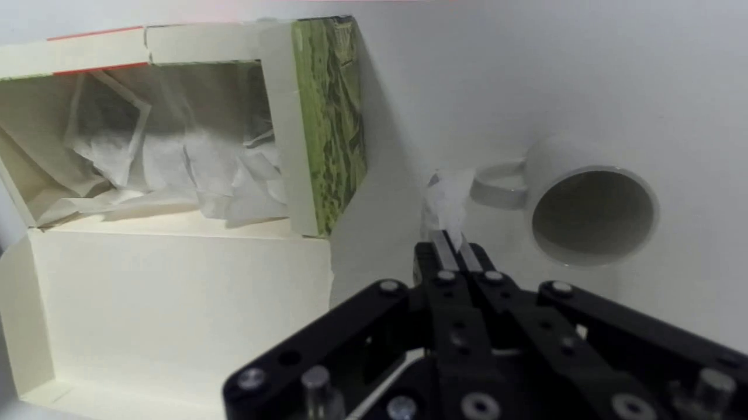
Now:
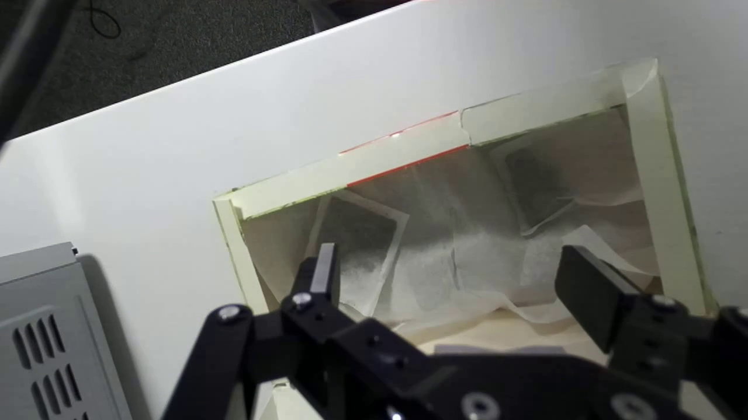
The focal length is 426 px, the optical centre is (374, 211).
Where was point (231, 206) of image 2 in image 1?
out of view
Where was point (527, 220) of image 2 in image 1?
[250, 132]
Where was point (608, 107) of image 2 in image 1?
[253, 58]
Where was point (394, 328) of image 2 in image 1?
[145, 198]
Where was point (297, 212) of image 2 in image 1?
[58, 80]
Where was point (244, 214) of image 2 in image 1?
out of view
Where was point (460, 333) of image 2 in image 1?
[188, 213]
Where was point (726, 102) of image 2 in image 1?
[469, 56]
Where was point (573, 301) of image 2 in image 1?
on the gripper
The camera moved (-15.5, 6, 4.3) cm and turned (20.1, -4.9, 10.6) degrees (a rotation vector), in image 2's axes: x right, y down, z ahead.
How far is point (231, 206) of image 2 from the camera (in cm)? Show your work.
Same point in image 1: out of view, so can't triangulate
Depth by eye: about 25.2 cm
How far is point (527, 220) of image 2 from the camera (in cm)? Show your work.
Same point in image 1: (250, 132)
Lens distortion: small
With the camera's turn undone = (250, 132) rotated by (-20.1, 4.9, -10.6) degrees = (290, 303)
Shift in x = 290 - 527 = -237 px
Pixels from centre = 290 - 374 = -84 px
Depth = (focal length * move right - pixels from centre * move ahead) / shift = (426 * (-15.5) - (-84) * 4.3) / (-237) = (-6603 - (-361.2)) / (-237) = -6241.8 / (-237) = 26.3 cm
